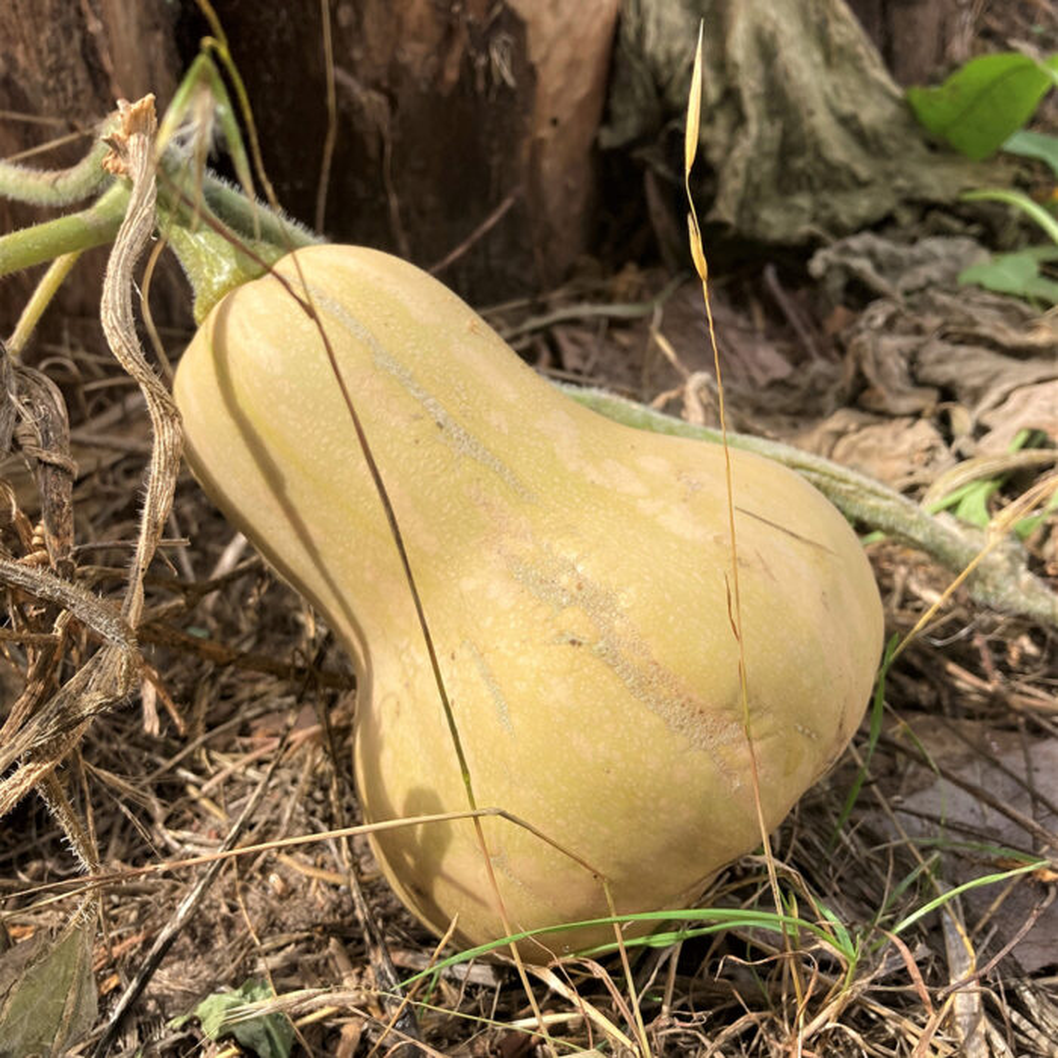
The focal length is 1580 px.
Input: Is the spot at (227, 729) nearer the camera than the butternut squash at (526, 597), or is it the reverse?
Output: In the comparison between the spot at (227, 729) and the butternut squash at (526, 597), the closer to the camera is the butternut squash at (526, 597).
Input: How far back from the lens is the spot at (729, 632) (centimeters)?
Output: Seen from the camera, the spot at (729, 632) lies at a depth of 42.0 cm.
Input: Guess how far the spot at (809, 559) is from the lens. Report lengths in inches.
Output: The distance from the camera to the spot at (809, 559) is 17.5 in.
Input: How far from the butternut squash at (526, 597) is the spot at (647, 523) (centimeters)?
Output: The vector from the spot at (647, 523) to the butternut squash at (526, 597) has a length of 4.1 cm.
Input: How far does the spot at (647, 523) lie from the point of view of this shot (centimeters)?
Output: Seen from the camera, the spot at (647, 523) lies at a depth of 43.9 cm.
